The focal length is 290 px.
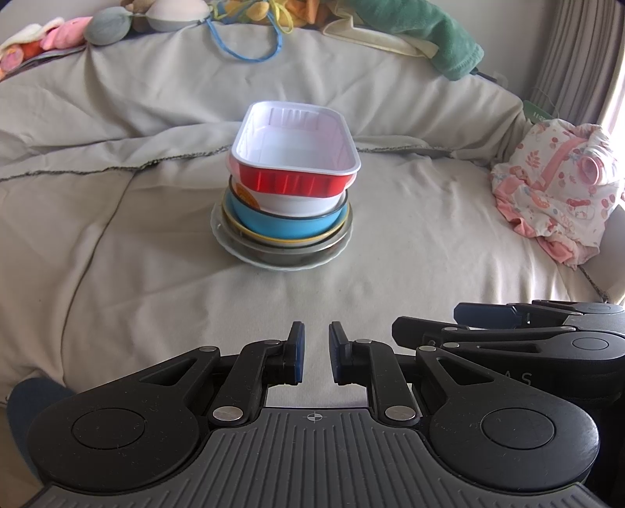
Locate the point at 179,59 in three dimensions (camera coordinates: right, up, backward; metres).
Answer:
(-0.300, 0.444, -0.494)

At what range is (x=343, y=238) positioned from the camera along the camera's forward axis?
35.9 centimetres

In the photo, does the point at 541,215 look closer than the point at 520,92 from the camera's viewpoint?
Yes

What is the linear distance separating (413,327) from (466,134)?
2.719 ft

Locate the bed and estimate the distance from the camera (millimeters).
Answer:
(156, 274), 336 millimeters

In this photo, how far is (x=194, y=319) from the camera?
304mm

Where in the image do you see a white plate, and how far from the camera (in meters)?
[274, 263], 0.323 meters

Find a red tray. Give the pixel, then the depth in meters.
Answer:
[293,156], 0.309 meters

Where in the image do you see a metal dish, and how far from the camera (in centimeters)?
[297,252], 31.5 centimeters

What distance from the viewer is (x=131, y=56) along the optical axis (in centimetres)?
44.2

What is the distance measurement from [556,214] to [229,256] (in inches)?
27.85

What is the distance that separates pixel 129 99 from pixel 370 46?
57.8 centimetres

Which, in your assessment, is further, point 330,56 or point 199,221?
point 330,56

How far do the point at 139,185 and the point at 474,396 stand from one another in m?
0.582

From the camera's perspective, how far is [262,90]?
59.2 centimetres

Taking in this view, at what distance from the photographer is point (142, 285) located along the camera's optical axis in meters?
0.321

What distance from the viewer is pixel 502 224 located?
1.779 ft

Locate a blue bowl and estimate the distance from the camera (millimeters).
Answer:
(281, 225), 301 millimeters

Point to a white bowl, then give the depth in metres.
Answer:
[293, 202], 0.281 metres

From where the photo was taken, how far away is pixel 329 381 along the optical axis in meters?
0.291

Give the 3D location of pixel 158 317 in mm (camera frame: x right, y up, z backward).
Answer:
(-177, -68, -297)

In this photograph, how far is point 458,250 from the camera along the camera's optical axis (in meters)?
0.449
